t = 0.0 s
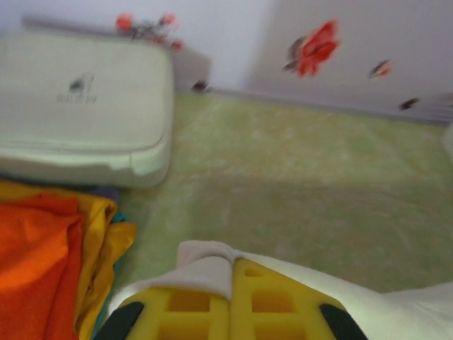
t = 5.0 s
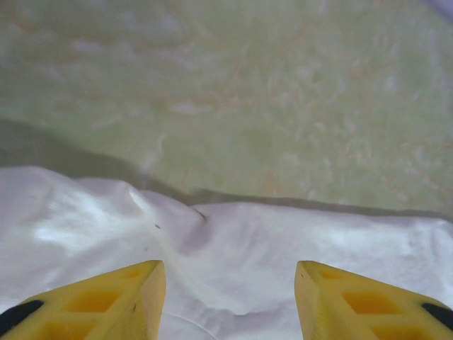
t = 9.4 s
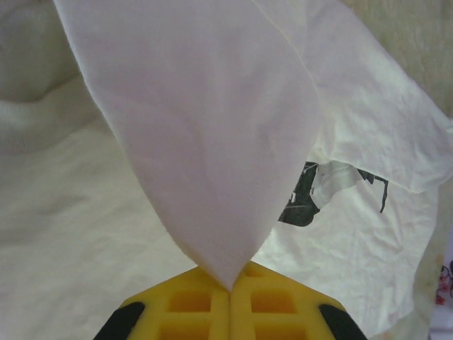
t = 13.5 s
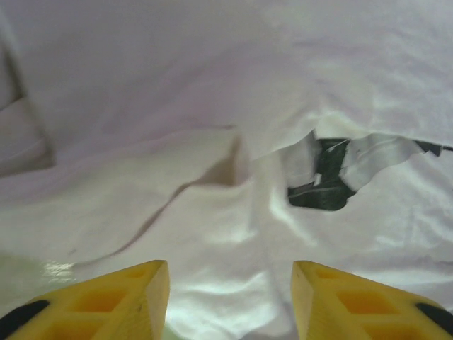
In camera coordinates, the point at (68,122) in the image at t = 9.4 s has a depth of 13.9 cm.
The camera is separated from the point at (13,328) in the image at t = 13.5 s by 5.5 cm.
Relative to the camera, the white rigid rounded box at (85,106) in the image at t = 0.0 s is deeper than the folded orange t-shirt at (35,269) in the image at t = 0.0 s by 10.2 cm.
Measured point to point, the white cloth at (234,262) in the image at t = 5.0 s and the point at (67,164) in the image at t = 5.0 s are 13.6 cm apart.
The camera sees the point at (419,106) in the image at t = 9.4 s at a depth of 42.6 cm.
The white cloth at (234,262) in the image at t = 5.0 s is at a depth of 21.6 cm.
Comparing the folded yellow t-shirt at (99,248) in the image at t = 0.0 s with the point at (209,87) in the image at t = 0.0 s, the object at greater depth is the point at (209,87) in the image at t = 0.0 s.
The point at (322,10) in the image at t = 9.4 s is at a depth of 25.4 cm.
